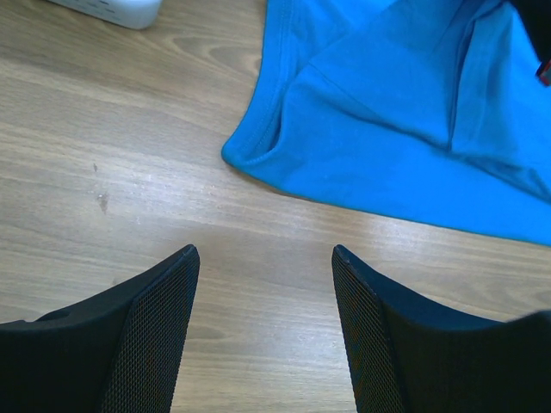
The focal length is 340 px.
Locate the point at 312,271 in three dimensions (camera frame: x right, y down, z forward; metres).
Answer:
(0.028, 0.049, 0.272)

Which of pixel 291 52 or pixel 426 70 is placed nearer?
pixel 291 52

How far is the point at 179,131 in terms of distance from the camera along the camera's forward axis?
251 millimetres

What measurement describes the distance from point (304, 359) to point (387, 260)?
10.8 cm

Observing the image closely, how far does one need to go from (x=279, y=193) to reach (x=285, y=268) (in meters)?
0.06

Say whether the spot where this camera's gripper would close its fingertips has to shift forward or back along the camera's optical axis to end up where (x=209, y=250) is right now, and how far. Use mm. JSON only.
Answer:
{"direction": "forward", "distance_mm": 103}

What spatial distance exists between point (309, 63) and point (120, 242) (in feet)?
0.66

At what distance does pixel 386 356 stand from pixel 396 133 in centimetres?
25.4

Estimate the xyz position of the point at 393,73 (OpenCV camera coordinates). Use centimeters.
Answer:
(10.3, -12.1, 29.6)

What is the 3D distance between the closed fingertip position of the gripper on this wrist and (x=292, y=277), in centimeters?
12.4

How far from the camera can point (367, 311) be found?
9.0 centimetres

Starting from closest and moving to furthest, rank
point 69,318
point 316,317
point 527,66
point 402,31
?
point 69,318
point 316,317
point 402,31
point 527,66

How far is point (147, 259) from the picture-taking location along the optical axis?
0.791 feet

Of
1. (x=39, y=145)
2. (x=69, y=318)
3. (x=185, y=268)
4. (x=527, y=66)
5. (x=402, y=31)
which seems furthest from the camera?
(x=527, y=66)

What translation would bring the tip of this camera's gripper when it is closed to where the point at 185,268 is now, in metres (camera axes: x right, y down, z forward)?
(-0.028, 0.003, -0.023)

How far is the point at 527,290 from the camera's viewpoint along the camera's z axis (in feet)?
1.07

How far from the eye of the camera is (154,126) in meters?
0.25

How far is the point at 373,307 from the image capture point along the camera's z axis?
0.278 feet

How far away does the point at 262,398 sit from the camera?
0.844ft

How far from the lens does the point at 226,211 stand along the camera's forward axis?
257mm

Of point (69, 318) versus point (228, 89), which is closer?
point (69, 318)

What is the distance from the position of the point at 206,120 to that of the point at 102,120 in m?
0.07

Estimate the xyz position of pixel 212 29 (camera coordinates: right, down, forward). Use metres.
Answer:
(-0.051, -0.141, 0.260)

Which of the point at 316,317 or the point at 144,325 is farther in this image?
the point at 316,317

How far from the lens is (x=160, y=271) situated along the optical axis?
0.361 feet

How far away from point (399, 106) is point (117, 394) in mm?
296

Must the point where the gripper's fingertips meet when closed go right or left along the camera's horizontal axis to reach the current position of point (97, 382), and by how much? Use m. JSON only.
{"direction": "left", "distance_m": 0.030}
